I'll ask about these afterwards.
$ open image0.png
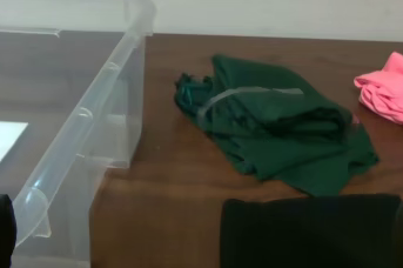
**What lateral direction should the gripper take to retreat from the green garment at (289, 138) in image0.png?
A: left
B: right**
A

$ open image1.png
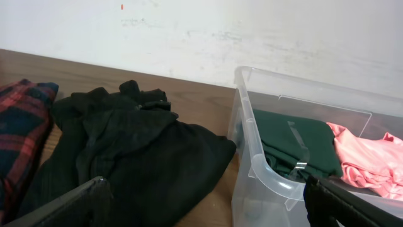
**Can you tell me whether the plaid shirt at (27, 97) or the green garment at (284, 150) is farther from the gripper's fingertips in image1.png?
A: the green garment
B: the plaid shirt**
B

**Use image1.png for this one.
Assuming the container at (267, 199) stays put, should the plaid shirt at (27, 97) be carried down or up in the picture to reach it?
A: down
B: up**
A

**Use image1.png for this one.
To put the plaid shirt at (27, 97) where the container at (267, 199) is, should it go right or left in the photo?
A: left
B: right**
B

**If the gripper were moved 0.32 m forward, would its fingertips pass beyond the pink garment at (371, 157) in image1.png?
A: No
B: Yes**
B

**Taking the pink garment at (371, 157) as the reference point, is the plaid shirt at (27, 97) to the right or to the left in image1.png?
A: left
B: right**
A

